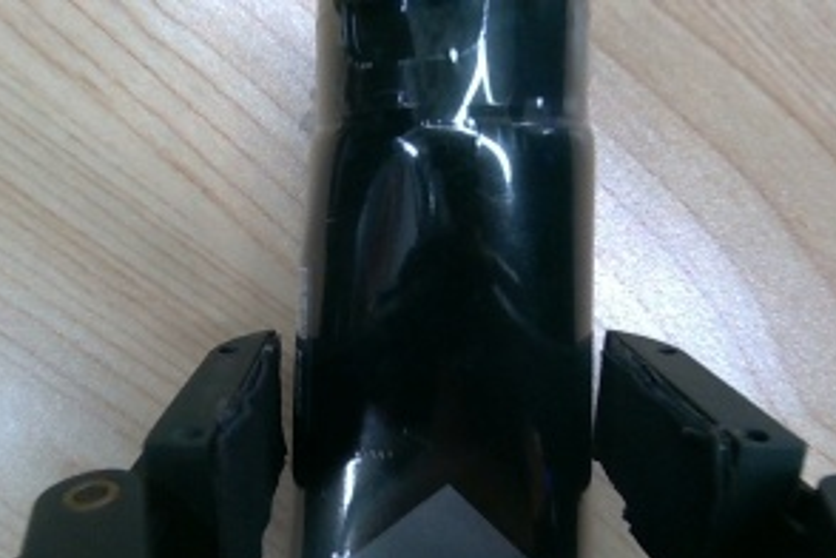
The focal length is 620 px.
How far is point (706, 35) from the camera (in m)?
0.109
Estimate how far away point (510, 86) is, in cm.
7.4
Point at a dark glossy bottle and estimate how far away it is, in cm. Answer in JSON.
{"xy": [442, 380], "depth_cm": 7.6}
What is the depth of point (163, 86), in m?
0.109
